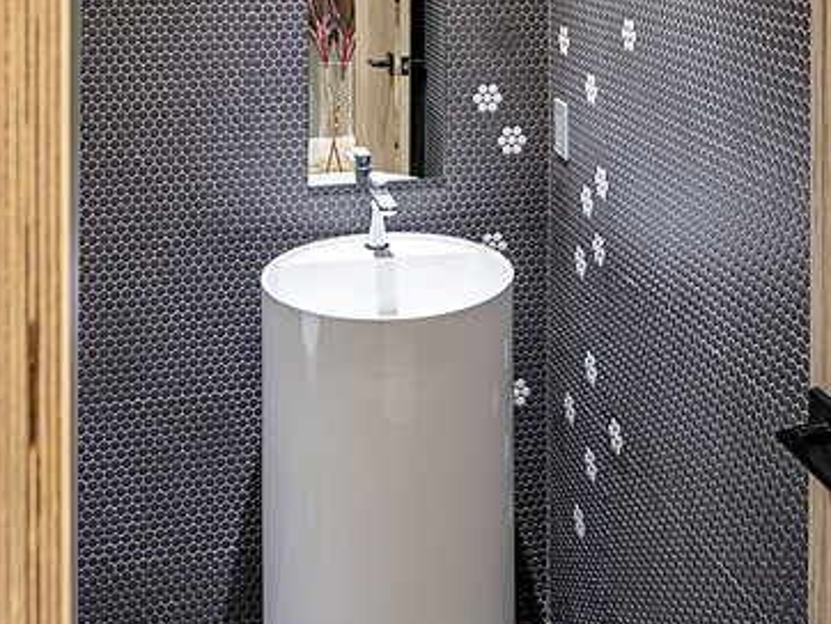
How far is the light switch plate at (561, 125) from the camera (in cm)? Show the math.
Endpoints: (560, 99), (560, 159)
Actual span ≈ 12.2 cm
Apparent span = 159 - 99 = 60 px
Focal length ≈ 1350 px
Distance from the camera = focal length · actual span / apparent span = 1350 · 12.2 / 60 = 274.5 cm
